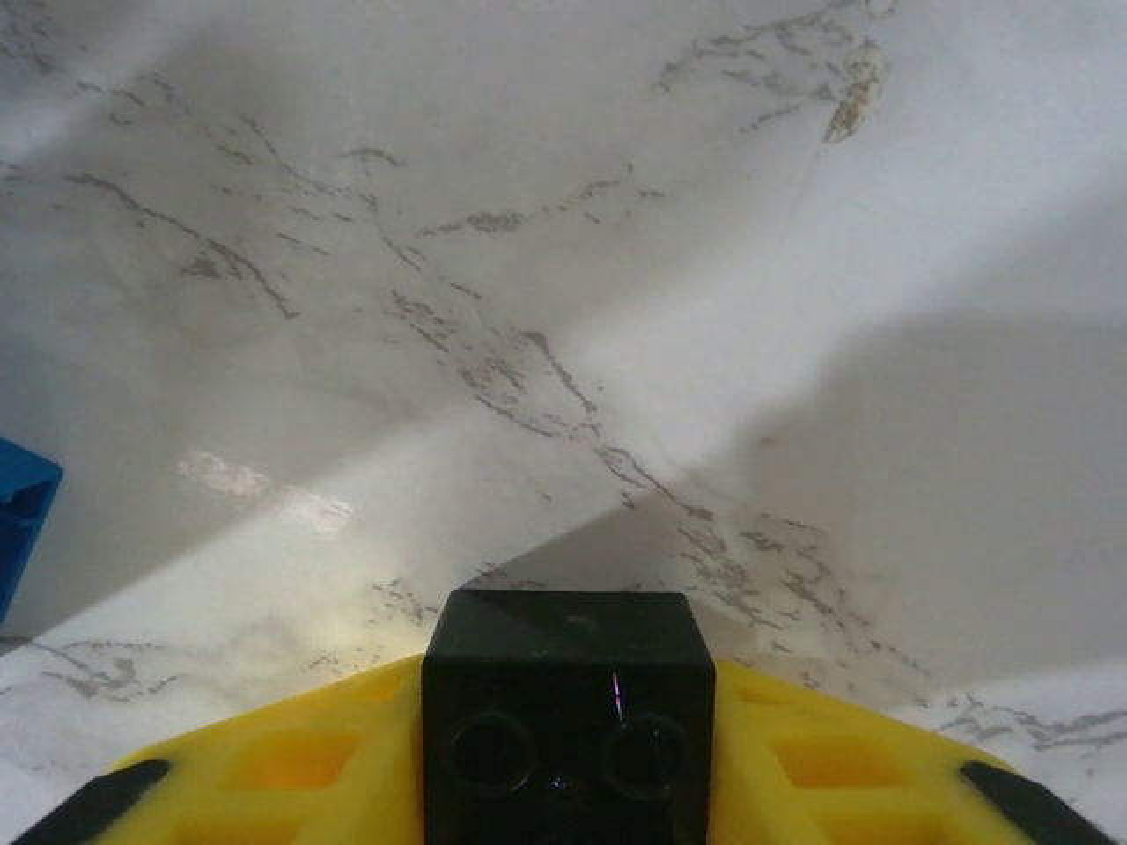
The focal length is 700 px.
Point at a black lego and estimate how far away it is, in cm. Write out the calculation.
Position in the image: (567, 696)
Endpoints: (423, 716), (714, 716)
Apparent size = 714 − 423 = 291 px
True size ≈ 3.1 cm
Depth = focal length × true size / apparent size = 700 × 3.1 / 291 = 7.5 cm
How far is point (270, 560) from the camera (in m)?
0.091
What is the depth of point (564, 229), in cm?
8.4
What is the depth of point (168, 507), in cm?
9.0
